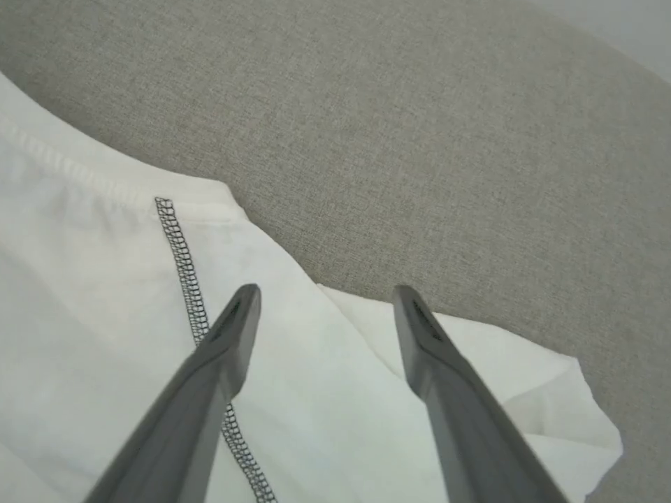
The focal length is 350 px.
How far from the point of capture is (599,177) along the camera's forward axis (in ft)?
0.79

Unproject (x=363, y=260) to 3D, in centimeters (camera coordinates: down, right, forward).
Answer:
(0.5, 1.5, 18.6)

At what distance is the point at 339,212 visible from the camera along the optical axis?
0.620 ft

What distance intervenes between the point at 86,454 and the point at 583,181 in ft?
1.04

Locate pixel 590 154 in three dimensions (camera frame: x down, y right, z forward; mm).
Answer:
(-69, 182, 245)

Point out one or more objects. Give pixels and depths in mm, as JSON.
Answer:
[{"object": "shirt", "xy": [22, 279], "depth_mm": 140}]

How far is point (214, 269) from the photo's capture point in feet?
0.52

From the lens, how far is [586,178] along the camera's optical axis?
238 mm

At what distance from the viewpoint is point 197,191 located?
166 mm

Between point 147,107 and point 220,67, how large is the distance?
0.05 meters

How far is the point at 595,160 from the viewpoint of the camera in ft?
0.80

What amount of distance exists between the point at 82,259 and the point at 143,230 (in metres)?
0.03

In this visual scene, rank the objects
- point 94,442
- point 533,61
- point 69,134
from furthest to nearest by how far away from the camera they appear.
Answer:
point 533,61 > point 69,134 > point 94,442

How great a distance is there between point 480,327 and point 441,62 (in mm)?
176

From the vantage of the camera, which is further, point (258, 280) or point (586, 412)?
point (586, 412)

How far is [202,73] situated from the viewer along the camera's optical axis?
191mm

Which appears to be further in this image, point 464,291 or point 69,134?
point 464,291

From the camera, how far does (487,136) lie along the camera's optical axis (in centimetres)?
22.5
